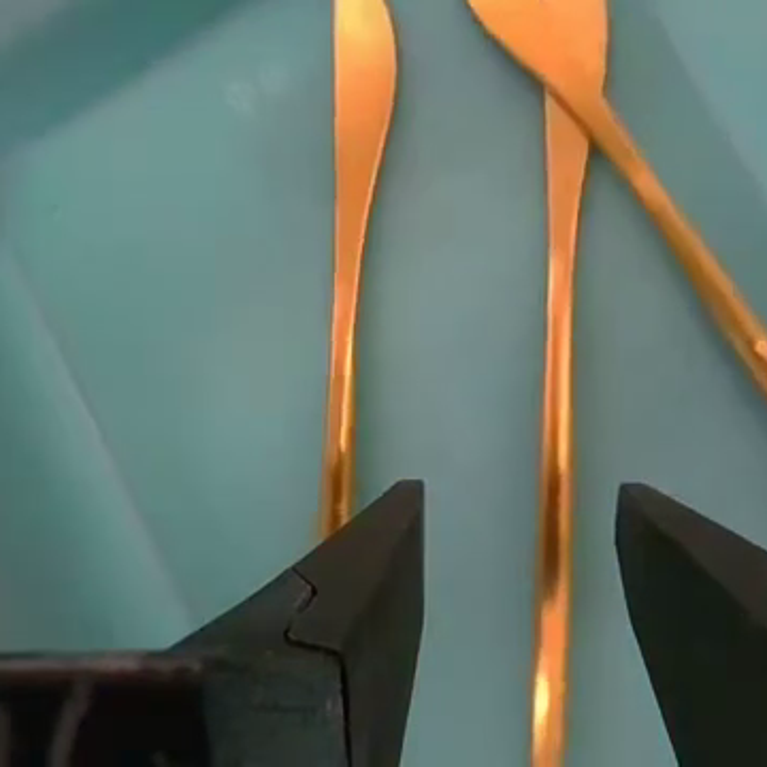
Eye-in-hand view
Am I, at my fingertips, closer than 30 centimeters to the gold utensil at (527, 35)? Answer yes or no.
Yes
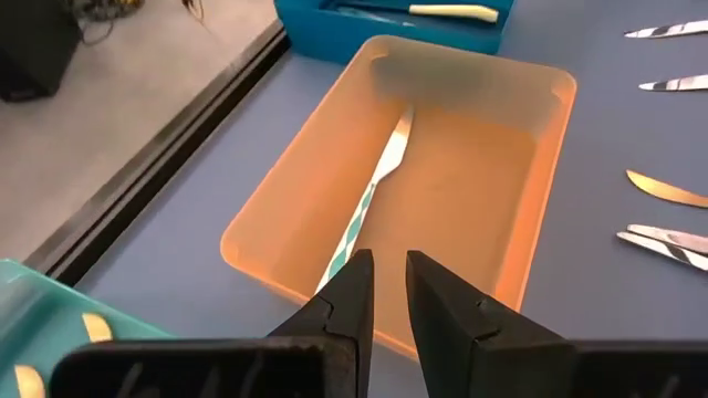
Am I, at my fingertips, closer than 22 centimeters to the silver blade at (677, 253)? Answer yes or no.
No
